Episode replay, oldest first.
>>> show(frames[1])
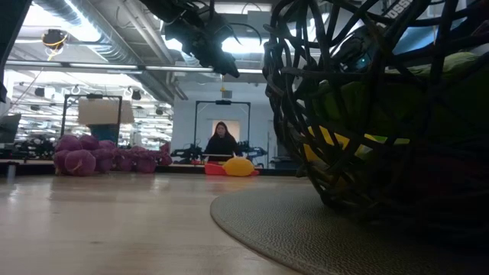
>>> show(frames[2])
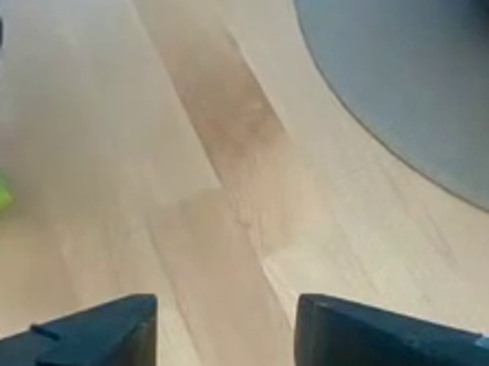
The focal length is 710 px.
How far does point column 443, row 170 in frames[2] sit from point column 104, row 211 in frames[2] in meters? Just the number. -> 0.186
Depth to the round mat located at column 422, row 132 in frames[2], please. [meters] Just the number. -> 0.413
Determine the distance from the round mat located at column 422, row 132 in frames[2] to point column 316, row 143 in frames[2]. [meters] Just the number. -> 0.059
